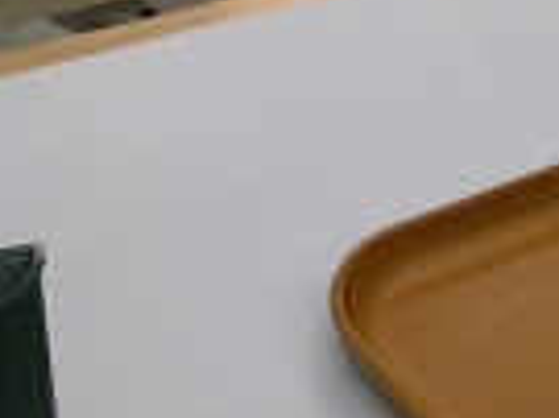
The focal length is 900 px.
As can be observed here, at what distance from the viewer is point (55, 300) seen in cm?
25.7

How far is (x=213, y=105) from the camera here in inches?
14.04

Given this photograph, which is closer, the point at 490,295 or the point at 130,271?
the point at 490,295

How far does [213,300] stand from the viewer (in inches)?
9.74

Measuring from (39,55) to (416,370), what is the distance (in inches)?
13.18

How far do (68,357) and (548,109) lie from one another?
0.624 feet

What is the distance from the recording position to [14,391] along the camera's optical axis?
82 millimetres

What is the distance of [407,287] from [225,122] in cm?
13.2

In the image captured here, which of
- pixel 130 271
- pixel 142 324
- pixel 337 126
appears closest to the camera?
pixel 142 324

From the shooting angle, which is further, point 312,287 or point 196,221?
point 196,221

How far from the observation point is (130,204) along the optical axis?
29.8 centimetres

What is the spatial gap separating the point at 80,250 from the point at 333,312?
98mm

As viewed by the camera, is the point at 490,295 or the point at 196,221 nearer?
the point at 490,295

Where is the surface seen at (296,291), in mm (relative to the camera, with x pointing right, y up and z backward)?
(5, -23, -245)

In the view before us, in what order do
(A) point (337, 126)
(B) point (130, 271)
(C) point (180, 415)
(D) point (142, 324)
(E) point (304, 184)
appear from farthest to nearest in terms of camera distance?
(A) point (337, 126) > (E) point (304, 184) > (B) point (130, 271) > (D) point (142, 324) > (C) point (180, 415)

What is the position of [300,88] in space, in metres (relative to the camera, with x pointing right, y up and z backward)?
(0.009, 0.048, -0.363)

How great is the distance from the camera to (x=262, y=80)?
1.223 ft

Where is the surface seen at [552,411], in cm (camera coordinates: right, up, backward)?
(6.0, -4.5, -19.2)

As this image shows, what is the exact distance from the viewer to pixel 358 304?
226 mm

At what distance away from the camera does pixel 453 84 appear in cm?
34.9

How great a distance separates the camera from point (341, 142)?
316 millimetres

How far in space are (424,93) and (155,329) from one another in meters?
0.157

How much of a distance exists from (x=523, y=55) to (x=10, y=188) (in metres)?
0.206
